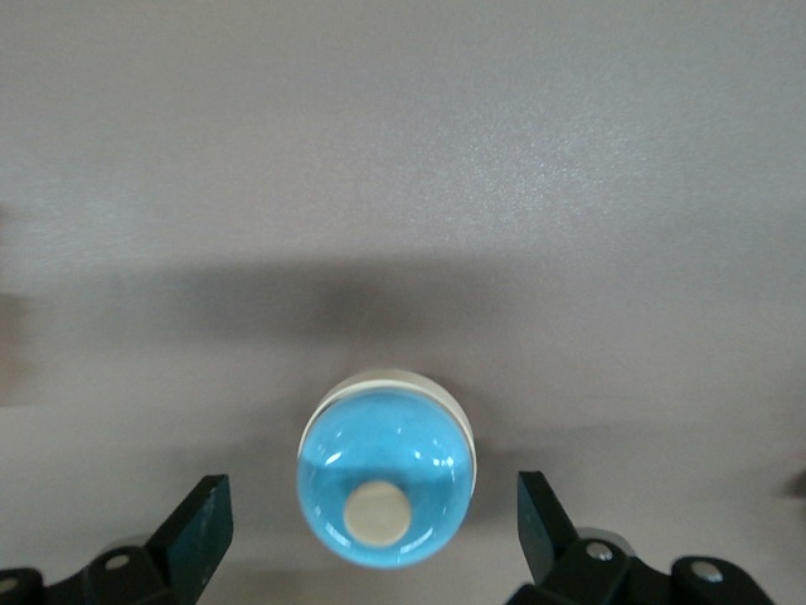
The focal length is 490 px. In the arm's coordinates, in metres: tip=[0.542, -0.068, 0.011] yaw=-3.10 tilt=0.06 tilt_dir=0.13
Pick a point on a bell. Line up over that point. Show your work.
Bell: pixel (387, 484)
Going straight down, the gripper lands at: (373, 482)
Error right in the image ≈ 0.006 m
Error up in the image ≈ 0.012 m
Image right, in the arm's axes = (cos(yaw), sin(yaw)) = (cos(-3.10), sin(-3.10)) = (-0.999, -0.042)
Image up, in the arm's axes = (-sin(yaw), cos(yaw)) = (0.042, -0.999)
Move = error right × image right + error up × image up = 0.006 × (-0.999, -0.042) + 0.012 × (0.042, -0.999) = (-0.005, -0.012) m
Target = tip + move = (0.542, -0.068) + (-0.005, -0.012) = (0.537, -0.080) m
Distance to move = √((-0.005)² + (-0.012)²) = 0.013 m
Lined up already (within 0.02 m)? 0.013 < 0.02, so yes
